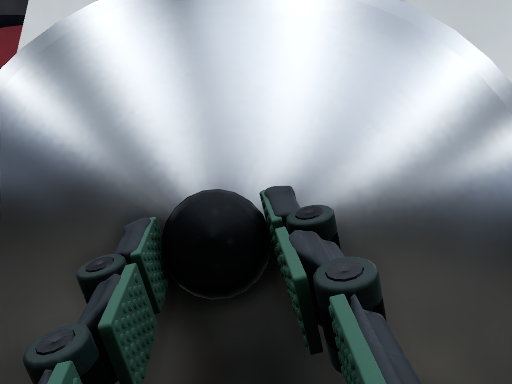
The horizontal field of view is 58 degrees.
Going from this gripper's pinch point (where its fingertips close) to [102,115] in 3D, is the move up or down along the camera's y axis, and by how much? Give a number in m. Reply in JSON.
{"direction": "up", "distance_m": 0.060}

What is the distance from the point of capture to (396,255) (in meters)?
0.197

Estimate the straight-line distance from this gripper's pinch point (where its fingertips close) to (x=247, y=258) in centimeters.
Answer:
1.2

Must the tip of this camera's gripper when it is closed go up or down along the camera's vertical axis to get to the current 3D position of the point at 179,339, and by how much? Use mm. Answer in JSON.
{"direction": "down", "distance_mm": 39}

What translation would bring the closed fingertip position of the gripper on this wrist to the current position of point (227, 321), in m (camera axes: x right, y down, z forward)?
(0.003, 0.031, 0.022)

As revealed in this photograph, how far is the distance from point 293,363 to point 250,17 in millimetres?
172

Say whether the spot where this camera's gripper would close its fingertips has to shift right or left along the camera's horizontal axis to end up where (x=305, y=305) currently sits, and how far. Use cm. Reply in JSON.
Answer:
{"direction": "right", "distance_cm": 2.8}

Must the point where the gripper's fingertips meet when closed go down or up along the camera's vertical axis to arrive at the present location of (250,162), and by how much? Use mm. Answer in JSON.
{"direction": "up", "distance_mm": 36}

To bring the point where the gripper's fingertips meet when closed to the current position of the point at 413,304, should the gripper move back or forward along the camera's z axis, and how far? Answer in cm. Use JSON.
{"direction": "forward", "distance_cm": 2.4}

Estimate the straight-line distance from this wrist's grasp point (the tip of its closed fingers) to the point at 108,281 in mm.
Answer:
42

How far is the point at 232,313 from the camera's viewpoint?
0.627 feet

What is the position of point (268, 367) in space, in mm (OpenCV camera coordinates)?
(5, 71, 186)

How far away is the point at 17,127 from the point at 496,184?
0.234 metres

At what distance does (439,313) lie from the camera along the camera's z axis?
192mm

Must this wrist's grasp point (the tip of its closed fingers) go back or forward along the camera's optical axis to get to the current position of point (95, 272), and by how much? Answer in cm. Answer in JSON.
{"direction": "back", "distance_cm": 2.4}

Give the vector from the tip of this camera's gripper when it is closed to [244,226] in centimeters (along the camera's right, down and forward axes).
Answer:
(1.1, -0.9, 0.3)

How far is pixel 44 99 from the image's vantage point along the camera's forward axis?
9.30 inches

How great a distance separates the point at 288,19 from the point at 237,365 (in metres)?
0.171

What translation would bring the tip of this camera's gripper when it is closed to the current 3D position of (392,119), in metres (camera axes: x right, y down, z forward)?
(0.079, -0.056, 0.049)

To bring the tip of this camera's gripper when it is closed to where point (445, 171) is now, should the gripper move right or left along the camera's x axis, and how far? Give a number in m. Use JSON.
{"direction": "right", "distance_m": 0.101}
